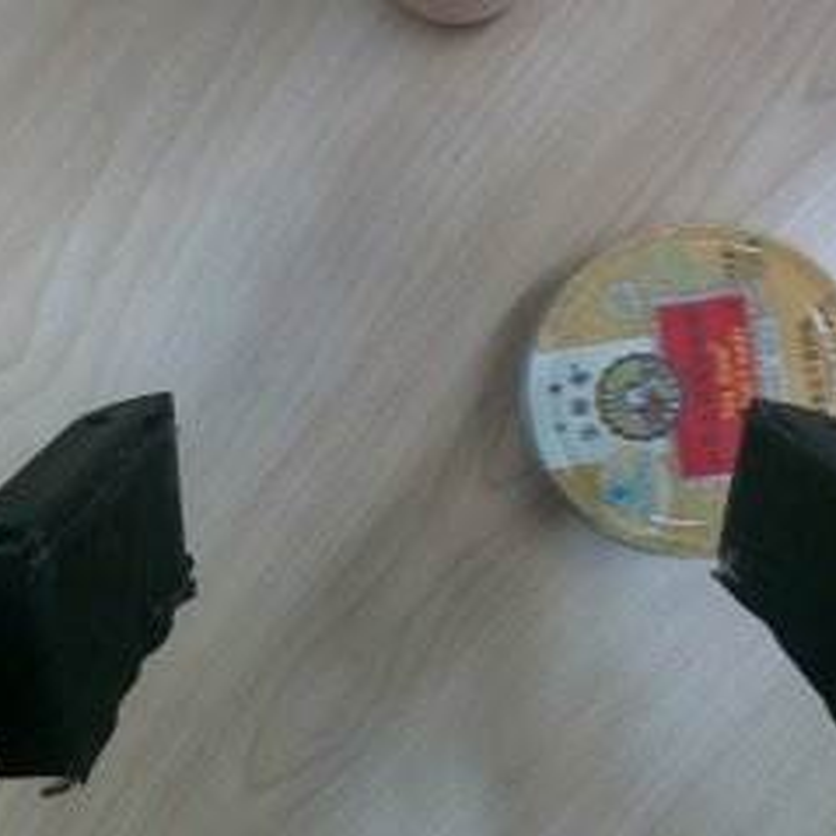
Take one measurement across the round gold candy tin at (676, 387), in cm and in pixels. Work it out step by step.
Actual size ≈ 7.0 cm
Edge pixels: (557, 487), (820, 267)
Size in the image = √((820 − 557)² + (487 − 267)²) = 343 px
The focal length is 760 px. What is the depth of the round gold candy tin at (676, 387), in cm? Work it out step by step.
Depth = focal length × actual size / size in the image = 760 × 7.0 / 343 = 15.5 cm
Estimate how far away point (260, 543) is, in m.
0.194
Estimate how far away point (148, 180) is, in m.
0.199
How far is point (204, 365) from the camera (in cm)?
19.7
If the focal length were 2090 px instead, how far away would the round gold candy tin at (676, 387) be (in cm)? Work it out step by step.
Depth = focal length × actual size / size in the image = 2090 × 7.0 / 343 = 42.7 cm
